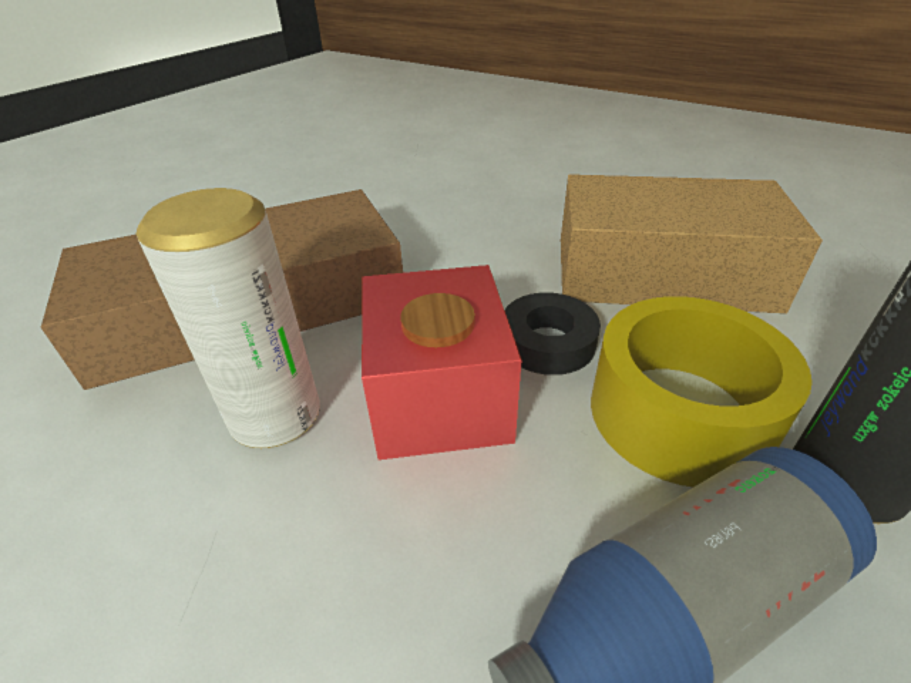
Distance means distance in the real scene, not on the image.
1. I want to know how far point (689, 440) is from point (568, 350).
94 mm
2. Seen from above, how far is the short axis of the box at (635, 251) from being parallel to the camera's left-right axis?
81 deg
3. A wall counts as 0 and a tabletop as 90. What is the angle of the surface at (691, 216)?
90 deg
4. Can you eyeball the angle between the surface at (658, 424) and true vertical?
0 deg
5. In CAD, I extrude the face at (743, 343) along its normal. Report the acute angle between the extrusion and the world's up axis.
90 deg
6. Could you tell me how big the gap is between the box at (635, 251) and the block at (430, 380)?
75 mm
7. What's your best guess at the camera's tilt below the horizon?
40 deg
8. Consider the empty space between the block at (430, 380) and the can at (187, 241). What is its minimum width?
33 mm
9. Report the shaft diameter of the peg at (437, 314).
38 mm
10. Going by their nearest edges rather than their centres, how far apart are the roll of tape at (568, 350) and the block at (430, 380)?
9 mm
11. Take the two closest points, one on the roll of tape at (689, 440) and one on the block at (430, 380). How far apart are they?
49 mm
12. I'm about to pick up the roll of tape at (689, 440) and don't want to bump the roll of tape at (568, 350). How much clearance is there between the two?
12 mm
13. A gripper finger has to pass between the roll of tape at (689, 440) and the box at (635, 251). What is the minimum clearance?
55 mm
